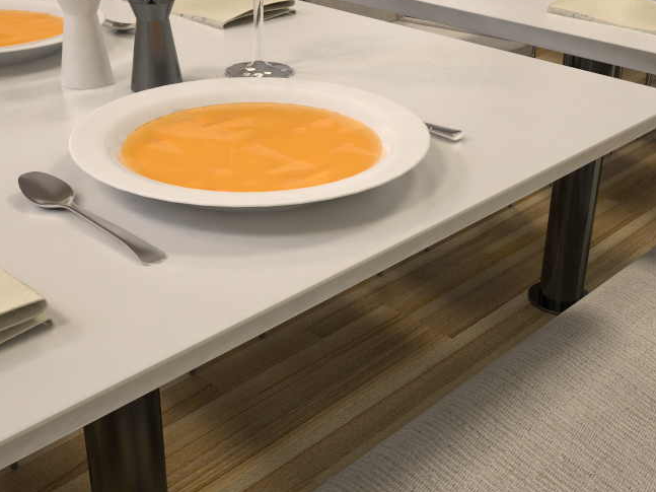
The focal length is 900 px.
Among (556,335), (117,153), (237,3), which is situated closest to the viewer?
(117,153)

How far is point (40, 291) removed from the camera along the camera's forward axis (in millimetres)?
623

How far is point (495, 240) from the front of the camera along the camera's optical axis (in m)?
2.35

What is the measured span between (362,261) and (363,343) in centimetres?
127

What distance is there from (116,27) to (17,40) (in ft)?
0.48

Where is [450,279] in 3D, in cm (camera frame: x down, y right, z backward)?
(8, 30, -217)

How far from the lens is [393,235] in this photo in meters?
0.70

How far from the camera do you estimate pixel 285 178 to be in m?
0.75

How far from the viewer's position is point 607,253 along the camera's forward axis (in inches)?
90.4

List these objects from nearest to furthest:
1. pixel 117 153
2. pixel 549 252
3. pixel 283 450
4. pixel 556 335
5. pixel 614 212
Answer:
pixel 117 153 → pixel 556 335 → pixel 283 450 → pixel 549 252 → pixel 614 212

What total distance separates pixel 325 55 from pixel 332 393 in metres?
0.82

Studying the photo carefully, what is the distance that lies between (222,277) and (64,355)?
0.13m

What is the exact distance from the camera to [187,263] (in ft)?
2.17

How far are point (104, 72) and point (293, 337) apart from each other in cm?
102

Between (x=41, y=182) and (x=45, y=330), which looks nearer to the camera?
(x=45, y=330)

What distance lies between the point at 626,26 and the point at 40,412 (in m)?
1.09

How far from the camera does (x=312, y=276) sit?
2.12ft

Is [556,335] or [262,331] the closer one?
[262,331]

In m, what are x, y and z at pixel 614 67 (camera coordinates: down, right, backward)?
(-0.36, 0.59, -1.79)

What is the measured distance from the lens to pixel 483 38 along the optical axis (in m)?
2.37

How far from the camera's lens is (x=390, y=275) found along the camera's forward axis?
2182mm

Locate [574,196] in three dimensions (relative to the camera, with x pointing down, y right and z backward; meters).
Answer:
(-0.11, 0.53, -1.91)
